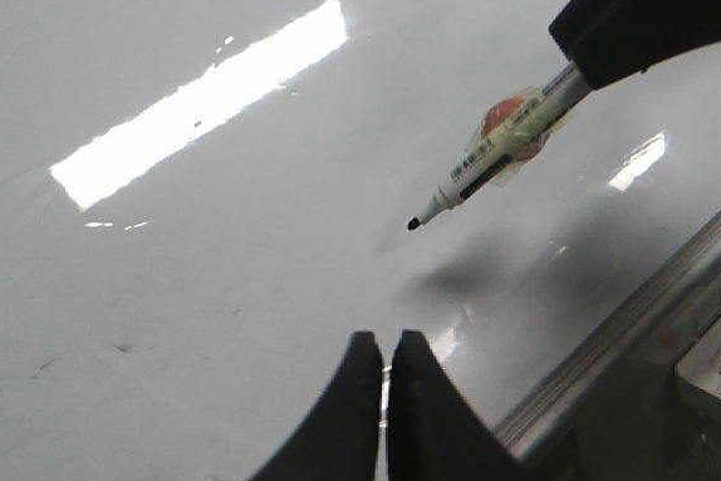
Along the tool axis, the marker located at <515, 137> sits beyond the tool tip by 14.0 cm.
The end effector points straight at the marker located at <515, 137> after shifting 5.4 cm right and 0.9 cm up.
